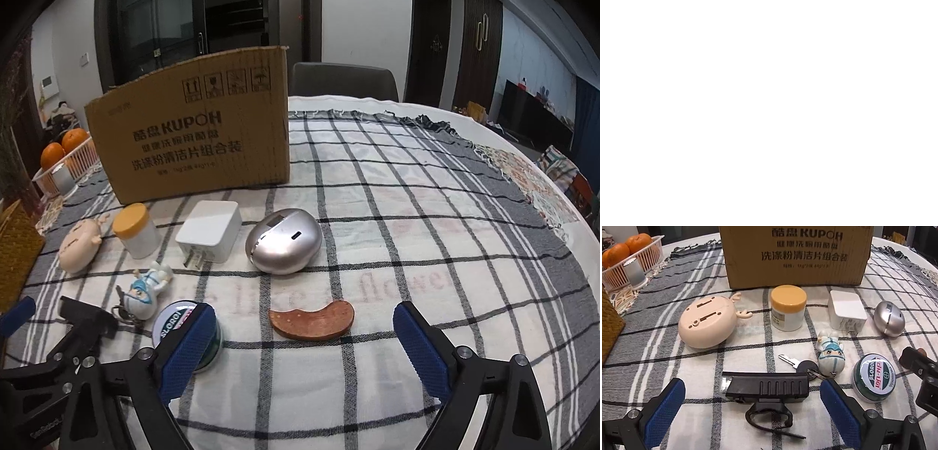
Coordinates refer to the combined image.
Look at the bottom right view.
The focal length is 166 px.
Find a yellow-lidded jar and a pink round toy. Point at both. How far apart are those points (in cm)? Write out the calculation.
Yellow-lidded jar: at (788, 308), depth ≈ 16.4 cm
Pink round toy: at (707, 322), depth ≈ 16.0 cm
Gap in the image plane ≈ 8.2 cm
Depth gap = 16.4 - 16.0 = 0.4 cm
Distance = √(gap in the image plane² + depth gap²) = √(8.2² + 0.4²) = 8.2 cm
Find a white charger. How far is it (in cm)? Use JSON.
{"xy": [846, 311], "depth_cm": 17.2}
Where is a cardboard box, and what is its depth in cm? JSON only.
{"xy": [795, 240], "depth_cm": 18.8}
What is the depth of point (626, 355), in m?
0.18
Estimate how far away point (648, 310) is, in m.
0.25
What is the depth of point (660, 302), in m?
0.26
